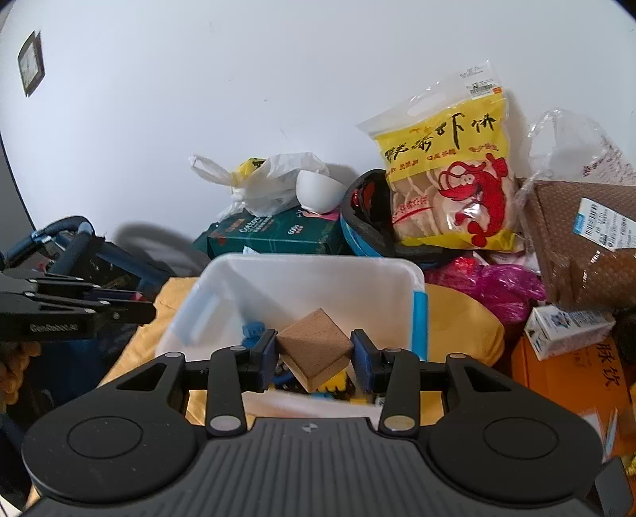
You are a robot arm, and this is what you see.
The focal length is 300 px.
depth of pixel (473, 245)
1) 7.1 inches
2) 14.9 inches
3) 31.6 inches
2
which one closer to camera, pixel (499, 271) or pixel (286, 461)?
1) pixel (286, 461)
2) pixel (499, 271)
1
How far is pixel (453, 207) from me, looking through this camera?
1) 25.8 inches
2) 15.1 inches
2
